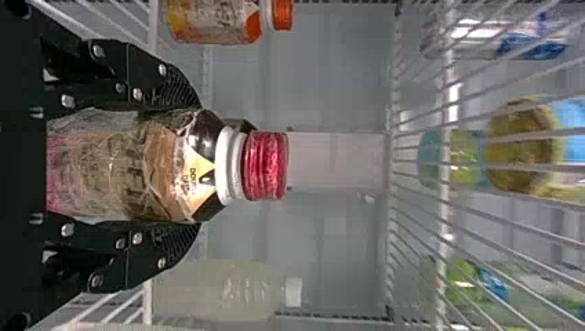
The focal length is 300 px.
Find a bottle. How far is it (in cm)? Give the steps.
Position in the image: (224, 22)
Endpoints: (167, 22), (291, 22)
Size in the image = 291 − 167 = 124 px
Actual size ≈ 12.5 cm
Depth = focal length × actual size / size in the image = 300 × 12.5 / 124 = 30.2 cm
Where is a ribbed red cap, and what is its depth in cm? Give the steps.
Position in the image: (265, 160)
Endpoints: (265, 133), (265, 199)
Size in the image = 199 − 133 = 66 px
Actual size ≈ 3.7 cm
Depth = focal length × actual size / size in the image = 300 × 3.7 / 66 = 16.8 cm
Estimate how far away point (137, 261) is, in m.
0.127
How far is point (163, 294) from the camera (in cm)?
31.0
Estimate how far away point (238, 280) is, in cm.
32.0
